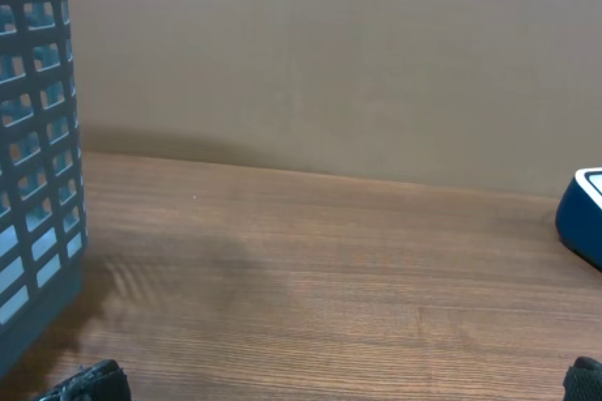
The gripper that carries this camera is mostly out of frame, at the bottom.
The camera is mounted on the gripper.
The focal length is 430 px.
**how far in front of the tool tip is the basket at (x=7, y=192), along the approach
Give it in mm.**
around 151 mm

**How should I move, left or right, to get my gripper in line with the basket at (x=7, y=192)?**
left

